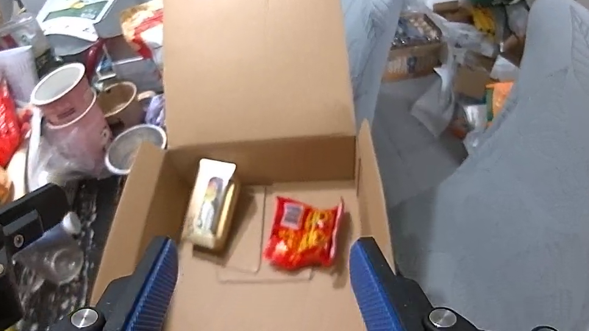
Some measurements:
Which way the red packet moves to reach the cream carton located at (210, 206), left or right in the image: left.
In image terms, the vertical direction the box located at (246, 306) must move to reach the cream carton located at (210, 206) is up.
Sliding the red packet over to the box located at (246, 306) would move it in the image in this vertical direction: down.
